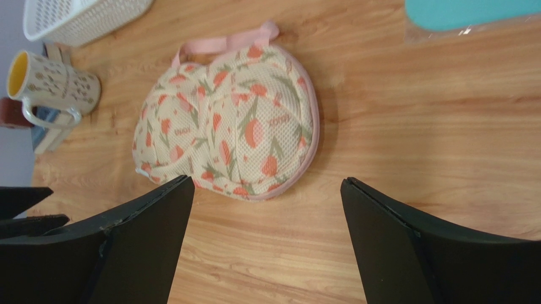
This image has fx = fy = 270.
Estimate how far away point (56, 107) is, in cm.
50.6
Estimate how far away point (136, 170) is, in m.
0.413
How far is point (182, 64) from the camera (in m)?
0.392
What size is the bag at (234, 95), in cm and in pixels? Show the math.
Real span ~ 21.1 cm
Opposite edges: (216, 191), (246, 32)
Apparent span = sqrt((246 - 216)**2 + (191 - 32)**2) = 162 px
